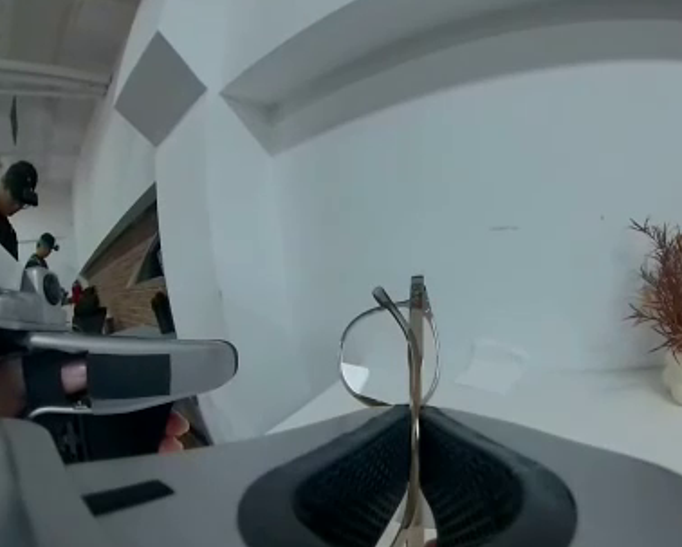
Depth to pixel (569, 378), please. Roughly is fine.
Maybe 14 inches.
Which sits closer to the camera, pixel (276, 96) or pixel (322, 461), in this frame?
The closer one is pixel (322, 461).
Which has the lower depth value, pixel (289, 305) or pixel (365, 85)?
Pixel (365, 85) is closer to the camera.
Please report the distance between the lens and pixel (248, 311). Roughly is fine.
Estimated at 27 inches.
